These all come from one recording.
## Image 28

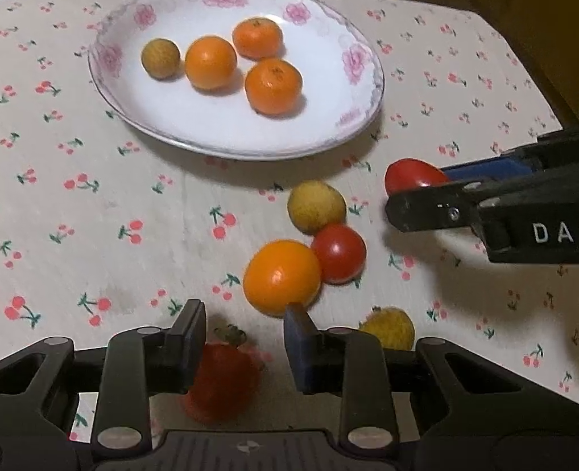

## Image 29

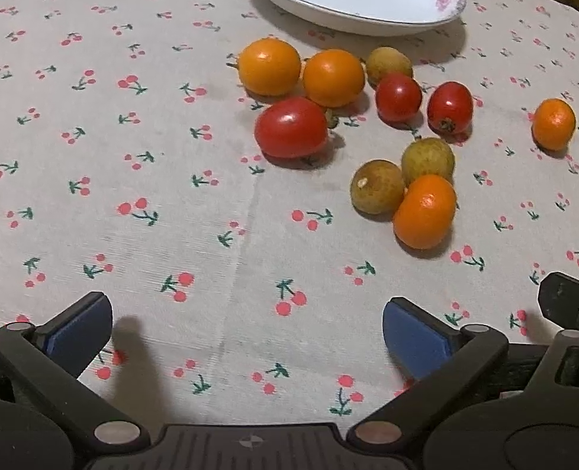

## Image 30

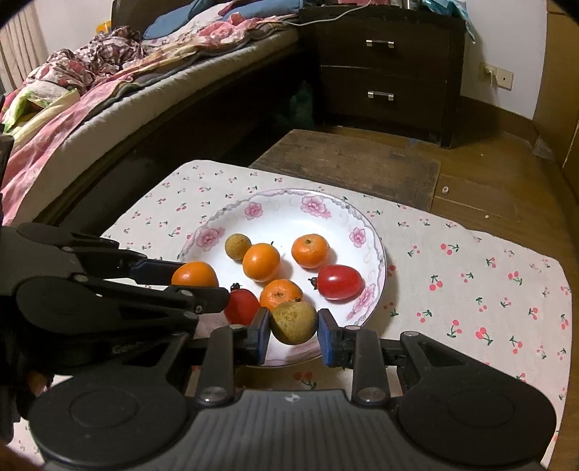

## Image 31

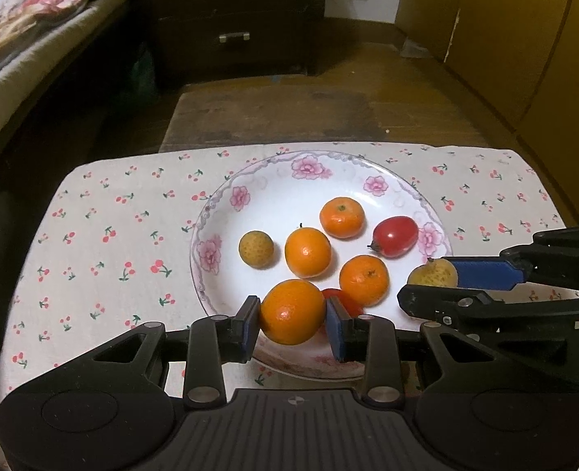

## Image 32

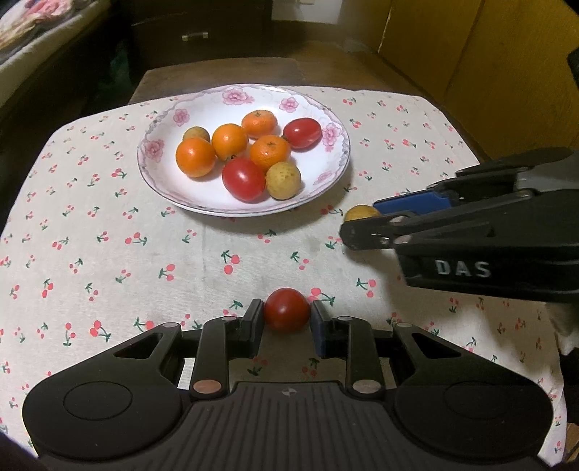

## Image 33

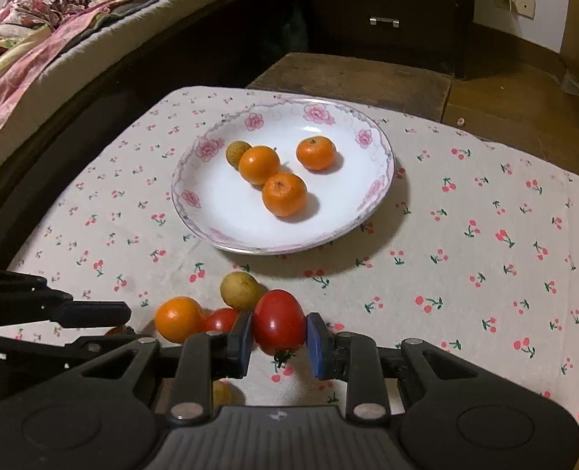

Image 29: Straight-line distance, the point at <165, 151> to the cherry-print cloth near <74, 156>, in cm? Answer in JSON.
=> {"result_cm": 4.8}
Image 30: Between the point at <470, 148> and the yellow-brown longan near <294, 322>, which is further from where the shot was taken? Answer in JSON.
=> {"result": "point at <470, 148>"}
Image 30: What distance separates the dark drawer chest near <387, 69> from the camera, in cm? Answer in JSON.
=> {"result_cm": 72.1}
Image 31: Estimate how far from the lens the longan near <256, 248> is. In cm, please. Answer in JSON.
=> {"result_cm": 21.2}
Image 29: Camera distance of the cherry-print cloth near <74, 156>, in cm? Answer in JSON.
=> {"result_cm": 20.7}
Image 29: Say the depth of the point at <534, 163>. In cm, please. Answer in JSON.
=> {"result_cm": 25.7}
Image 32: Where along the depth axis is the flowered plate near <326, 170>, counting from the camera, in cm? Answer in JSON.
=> {"result_cm": 22.2}
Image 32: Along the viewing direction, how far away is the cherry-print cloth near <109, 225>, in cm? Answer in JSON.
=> {"result_cm": 19.6}
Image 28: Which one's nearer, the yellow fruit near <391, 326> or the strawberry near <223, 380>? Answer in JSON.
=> {"result": "strawberry"}
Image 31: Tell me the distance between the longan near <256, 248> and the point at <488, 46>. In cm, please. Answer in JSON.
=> {"result_cm": 95.7}
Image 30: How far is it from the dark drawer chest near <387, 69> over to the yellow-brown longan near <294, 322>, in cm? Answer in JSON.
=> {"result_cm": 93.7}
